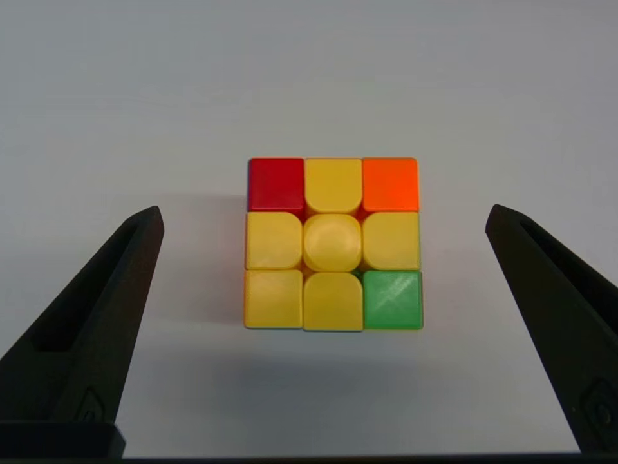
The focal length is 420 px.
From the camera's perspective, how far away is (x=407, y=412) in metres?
0.184

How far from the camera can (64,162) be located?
20.4 centimetres

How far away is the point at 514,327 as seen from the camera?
19.1cm

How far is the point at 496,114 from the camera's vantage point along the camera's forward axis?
0.689 ft

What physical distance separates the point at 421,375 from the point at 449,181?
3.63 inches

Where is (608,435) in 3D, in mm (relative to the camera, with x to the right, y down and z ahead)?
(54, 37, 75)

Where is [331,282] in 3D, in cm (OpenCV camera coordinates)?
(0.7, 1.7, 13.6)

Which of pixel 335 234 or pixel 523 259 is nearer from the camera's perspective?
pixel 523 259

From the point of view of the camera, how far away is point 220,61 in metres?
0.214

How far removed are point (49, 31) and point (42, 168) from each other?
0.249 ft

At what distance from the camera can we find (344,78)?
0.213 m

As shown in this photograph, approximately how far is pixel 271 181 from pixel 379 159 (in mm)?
38

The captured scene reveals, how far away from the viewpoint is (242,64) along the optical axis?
0.702 ft

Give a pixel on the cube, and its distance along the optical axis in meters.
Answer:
[333,243], 0.139 meters

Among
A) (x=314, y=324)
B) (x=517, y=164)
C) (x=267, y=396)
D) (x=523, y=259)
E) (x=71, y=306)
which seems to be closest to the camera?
(x=71, y=306)

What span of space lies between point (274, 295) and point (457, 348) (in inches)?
3.97

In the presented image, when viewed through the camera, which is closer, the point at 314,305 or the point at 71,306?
the point at 71,306

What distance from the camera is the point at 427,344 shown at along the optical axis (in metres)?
0.189
